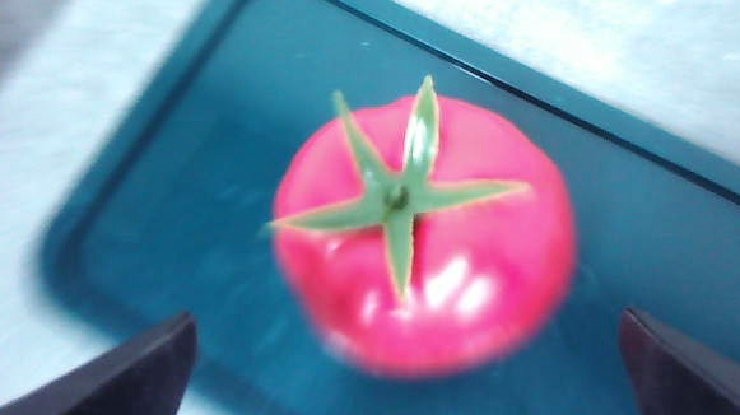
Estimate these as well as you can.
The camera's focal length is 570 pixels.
- In the direction the fingers point, how far is the tomato ahead of the jaws?
- 2.0 centimeters
- would 3.9 centimeters of forward travel leave the gripper short of the dark tray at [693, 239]
- yes
- Find the left/right offset of the tomato relative to the tips of the gripper.
- 0.3 centimeters to the right
